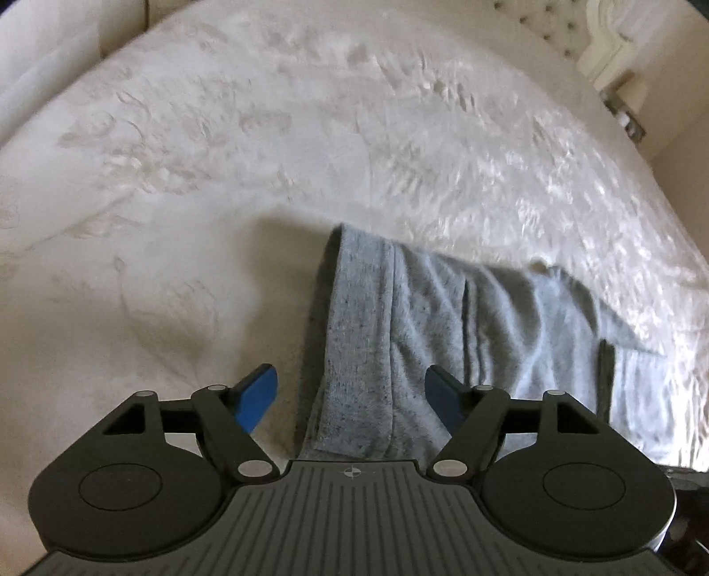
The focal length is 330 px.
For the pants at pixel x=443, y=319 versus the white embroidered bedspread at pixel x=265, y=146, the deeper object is the white embroidered bedspread.
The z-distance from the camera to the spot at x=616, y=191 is 22.3 inches.
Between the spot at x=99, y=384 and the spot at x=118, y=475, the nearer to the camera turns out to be the spot at x=118, y=475.
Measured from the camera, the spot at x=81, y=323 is 6.0 inches away.
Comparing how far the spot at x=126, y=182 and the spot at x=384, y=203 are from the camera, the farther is the spot at x=384, y=203.
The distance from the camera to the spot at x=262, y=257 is 8.4 inches.
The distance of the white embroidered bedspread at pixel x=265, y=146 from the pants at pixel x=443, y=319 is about 8.0 inches.
